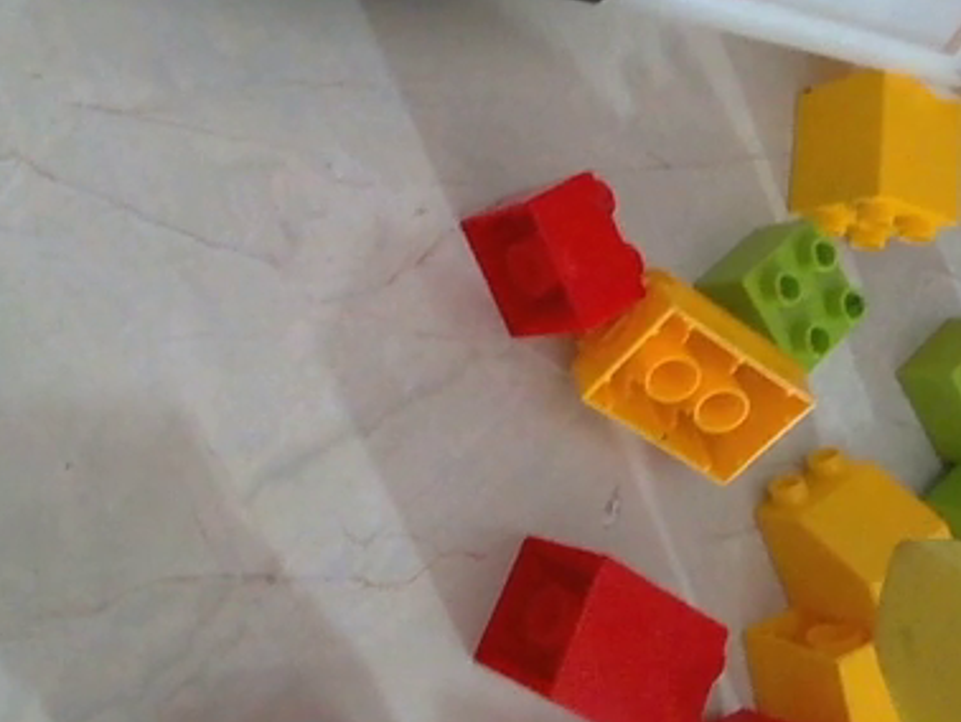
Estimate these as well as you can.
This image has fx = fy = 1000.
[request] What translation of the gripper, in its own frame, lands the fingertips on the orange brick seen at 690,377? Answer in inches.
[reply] right by 2.8 inches, down by 2.5 inches, forward by 4.9 inches
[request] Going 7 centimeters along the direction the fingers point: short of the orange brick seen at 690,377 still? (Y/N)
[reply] Y
